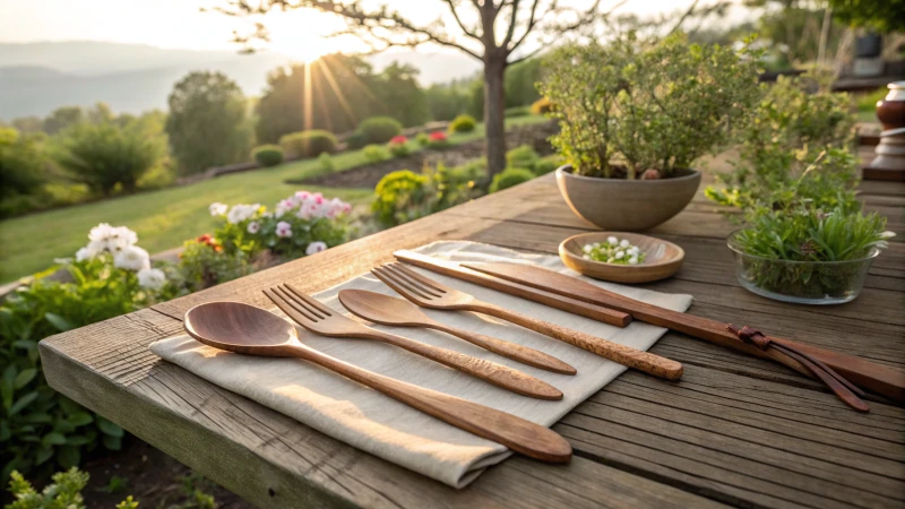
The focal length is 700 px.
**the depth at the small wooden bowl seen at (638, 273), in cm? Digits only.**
59.7

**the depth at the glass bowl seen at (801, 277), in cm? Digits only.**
54.2

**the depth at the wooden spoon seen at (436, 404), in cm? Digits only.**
38.6

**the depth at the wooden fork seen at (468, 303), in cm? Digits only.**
52.5

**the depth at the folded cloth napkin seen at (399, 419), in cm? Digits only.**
38.6

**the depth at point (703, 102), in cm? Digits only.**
71.9

